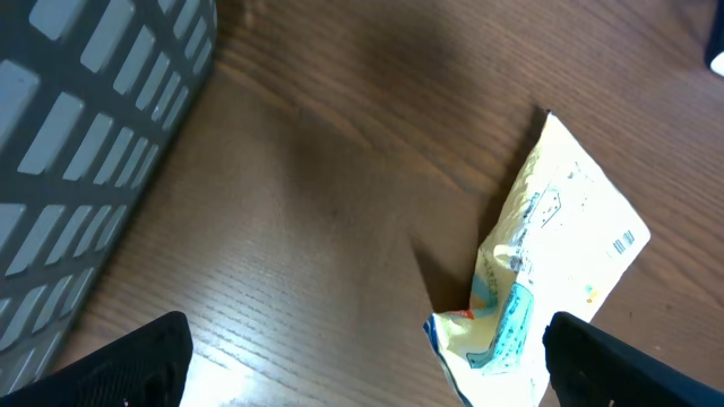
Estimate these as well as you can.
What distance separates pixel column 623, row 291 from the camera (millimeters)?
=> 305 millimeters.
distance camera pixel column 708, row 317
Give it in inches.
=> 12.6 inches.
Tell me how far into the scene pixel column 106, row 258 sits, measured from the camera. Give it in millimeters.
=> 233 millimeters.
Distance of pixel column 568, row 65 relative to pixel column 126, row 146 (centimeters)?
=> 32.8 centimeters.
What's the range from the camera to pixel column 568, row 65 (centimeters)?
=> 30.9 centimeters.
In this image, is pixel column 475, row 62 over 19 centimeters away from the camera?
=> Yes.
